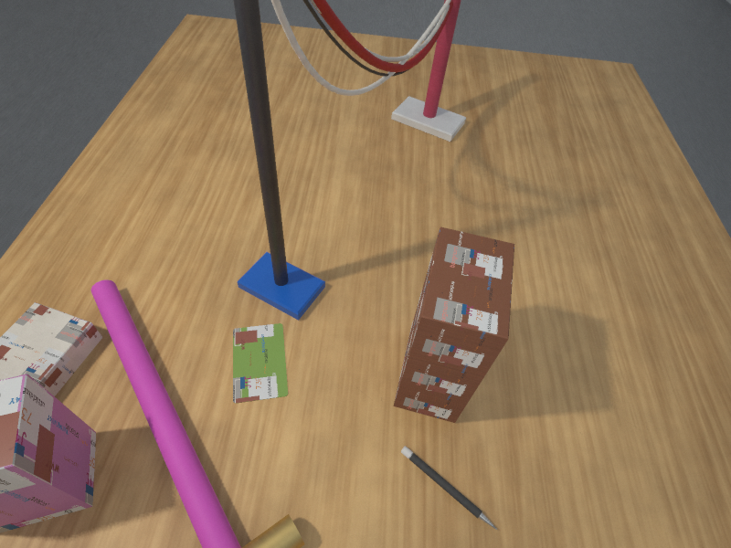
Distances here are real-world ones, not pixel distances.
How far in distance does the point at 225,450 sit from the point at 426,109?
58.6cm

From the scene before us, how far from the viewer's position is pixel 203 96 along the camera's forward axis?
30.23 inches

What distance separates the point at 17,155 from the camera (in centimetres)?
189.6

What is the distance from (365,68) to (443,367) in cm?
31.6

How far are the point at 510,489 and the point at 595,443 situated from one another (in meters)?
0.10

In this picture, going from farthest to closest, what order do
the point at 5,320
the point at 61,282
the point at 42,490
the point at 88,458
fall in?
the point at 61,282 → the point at 5,320 → the point at 88,458 → the point at 42,490

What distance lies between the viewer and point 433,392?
1.343 feet

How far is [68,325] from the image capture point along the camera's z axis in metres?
0.45

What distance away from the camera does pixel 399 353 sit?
1.620ft

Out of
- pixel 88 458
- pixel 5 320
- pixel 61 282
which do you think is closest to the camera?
pixel 88 458

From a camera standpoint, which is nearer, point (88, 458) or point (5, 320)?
point (88, 458)

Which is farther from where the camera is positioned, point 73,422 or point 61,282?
point 61,282

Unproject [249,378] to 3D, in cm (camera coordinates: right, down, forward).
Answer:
(-11.8, 10.7, 46.3)

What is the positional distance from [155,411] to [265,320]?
14.4 centimetres

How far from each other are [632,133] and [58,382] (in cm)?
91.0

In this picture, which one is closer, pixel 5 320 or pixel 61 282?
pixel 5 320

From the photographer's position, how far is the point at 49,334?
1.456 feet

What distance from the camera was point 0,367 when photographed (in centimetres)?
42.0

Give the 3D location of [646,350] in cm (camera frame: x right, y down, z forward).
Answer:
(32.2, 8.7, 51.8)

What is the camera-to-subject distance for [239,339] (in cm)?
48.9

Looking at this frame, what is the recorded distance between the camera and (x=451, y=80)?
33.75 inches

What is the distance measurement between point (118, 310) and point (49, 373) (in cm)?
8.3

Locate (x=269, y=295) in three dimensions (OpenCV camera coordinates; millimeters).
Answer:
(-109, 24, 510)
